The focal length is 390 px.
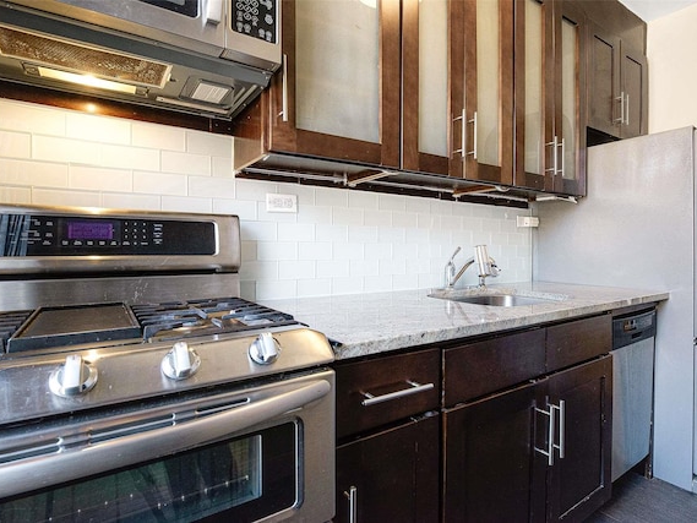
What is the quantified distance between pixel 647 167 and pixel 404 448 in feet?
6.15

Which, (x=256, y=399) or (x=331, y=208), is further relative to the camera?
(x=331, y=208)

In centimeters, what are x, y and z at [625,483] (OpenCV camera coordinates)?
(131, 105, 183)

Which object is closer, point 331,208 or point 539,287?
point 331,208

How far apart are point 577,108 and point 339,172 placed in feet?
4.57

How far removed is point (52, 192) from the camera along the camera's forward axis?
1.11 meters

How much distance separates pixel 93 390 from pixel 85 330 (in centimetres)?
20

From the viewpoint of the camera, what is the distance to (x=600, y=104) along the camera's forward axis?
2.14 m

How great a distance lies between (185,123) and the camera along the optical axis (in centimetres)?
129

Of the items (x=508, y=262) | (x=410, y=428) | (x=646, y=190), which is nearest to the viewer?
(x=410, y=428)

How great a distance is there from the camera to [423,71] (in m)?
1.42

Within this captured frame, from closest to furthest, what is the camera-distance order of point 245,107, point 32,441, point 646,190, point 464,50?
point 32,441 < point 245,107 < point 464,50 < point 646,190

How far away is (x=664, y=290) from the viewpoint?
6.00 ft

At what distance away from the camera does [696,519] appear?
1.56 meters

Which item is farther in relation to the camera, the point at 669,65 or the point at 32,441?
the point at 669,65

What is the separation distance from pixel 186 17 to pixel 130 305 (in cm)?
73

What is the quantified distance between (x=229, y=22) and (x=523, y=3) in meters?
1.42

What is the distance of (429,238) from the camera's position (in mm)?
1913

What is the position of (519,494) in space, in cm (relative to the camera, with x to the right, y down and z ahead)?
(53, 72, 121)

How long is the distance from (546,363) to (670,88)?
2370mm

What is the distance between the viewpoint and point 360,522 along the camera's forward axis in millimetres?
885

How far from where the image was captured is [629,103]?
2343 millimetres

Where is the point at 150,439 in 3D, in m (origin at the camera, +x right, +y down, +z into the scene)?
(-0.30, 0.27, 0.60)
